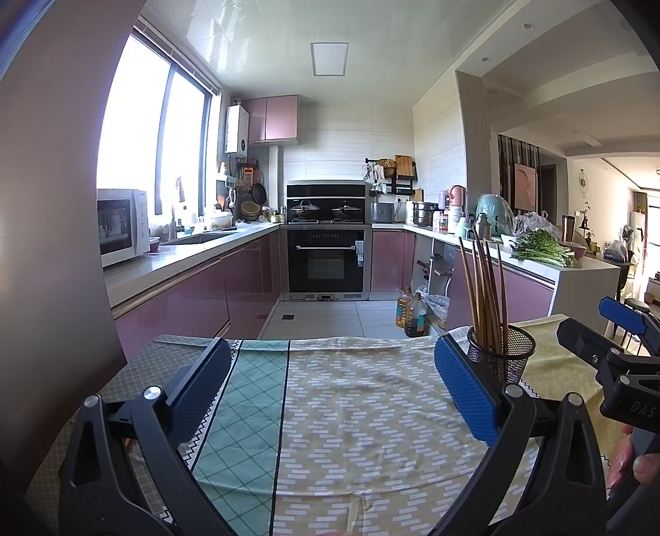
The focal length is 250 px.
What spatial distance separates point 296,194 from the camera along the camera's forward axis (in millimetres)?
2753

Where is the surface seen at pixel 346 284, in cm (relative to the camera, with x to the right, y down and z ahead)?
(14.5, 18.4, 257.0)

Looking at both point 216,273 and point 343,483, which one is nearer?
point 343,483

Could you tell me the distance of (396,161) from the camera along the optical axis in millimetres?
2769

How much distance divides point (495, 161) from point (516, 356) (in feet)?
12.263

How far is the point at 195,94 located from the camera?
5.533ft

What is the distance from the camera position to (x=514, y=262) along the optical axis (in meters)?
0.819

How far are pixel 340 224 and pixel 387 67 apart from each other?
5.279 feet

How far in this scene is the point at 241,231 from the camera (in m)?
1.754

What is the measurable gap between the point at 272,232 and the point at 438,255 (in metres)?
1.465

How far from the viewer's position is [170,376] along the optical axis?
29.4cm

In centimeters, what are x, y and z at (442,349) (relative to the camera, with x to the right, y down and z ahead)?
(4.8, 3.6, 9.8)

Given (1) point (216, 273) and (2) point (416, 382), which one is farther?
(1) point (216, 273)

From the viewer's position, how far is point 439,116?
1968mm

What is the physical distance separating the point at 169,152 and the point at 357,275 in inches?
81.03

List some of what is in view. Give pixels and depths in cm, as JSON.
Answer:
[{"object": "tablecloth", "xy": [330, 412], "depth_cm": 26.5}, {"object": "oven", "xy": [325, 256], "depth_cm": 249.5}]

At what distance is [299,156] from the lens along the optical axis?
2.788m
